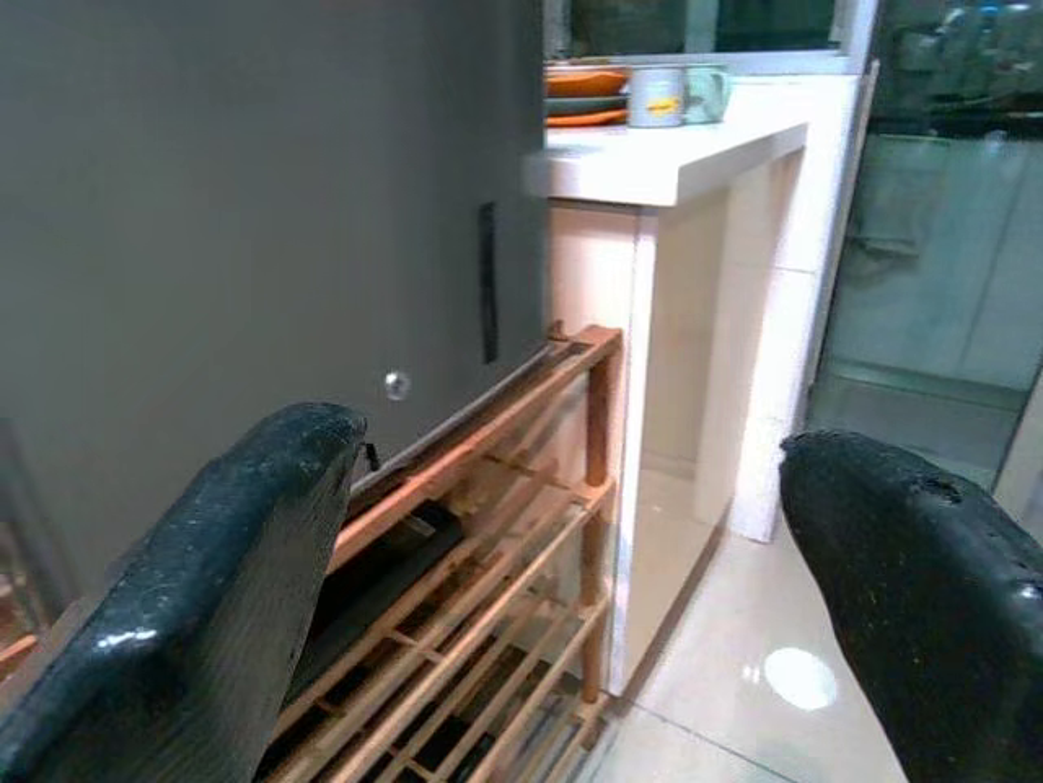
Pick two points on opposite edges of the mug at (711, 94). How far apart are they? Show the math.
True size ≈ 6.3 cm
Opposite edges: (684, 93), (728, 95)
Apparent size = √((728 - 684)² + (95 - 93)²) = 44 px
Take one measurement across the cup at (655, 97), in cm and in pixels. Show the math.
True size ≈ 7.5 cm
Opposite edges: (629, 97), (683, 97)
Apparent size = 683 - 629 = 54 px
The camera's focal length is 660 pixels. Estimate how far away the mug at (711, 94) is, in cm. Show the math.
Depth = focal length × true size / apparent size = 660 × 6.3 / 44 = 94.5 cm
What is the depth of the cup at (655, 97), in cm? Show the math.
Depth = focal length × true size / apparent size = 660 × 7.5 / 54 = 91.7 cm
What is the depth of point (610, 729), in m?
0.905
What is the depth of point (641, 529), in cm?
78.5
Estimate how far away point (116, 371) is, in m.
0.290
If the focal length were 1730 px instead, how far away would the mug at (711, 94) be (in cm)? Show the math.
Depth = focal length × true size / apparent size = 1730 × 6.3 / 44 = 247.7 cm
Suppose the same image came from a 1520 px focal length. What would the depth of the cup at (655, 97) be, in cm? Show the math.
Depth = focal length × true size / apparent size = 1520 × 7.5 / 54 = 211.1 cm
